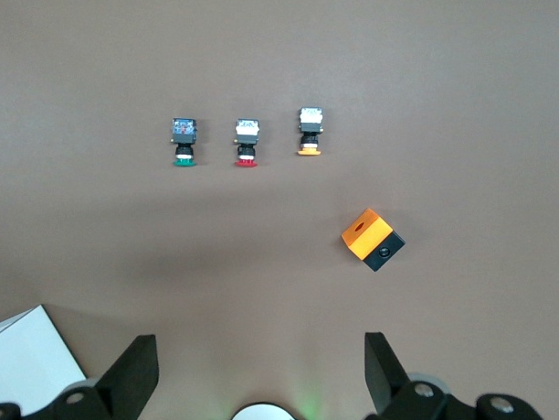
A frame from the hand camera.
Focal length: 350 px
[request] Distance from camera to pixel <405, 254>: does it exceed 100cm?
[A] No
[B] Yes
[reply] A
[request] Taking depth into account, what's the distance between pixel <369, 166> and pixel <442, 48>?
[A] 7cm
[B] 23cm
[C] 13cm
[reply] B
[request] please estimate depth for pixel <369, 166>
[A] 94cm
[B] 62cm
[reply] B
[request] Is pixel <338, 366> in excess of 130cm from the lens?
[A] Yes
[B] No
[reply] B
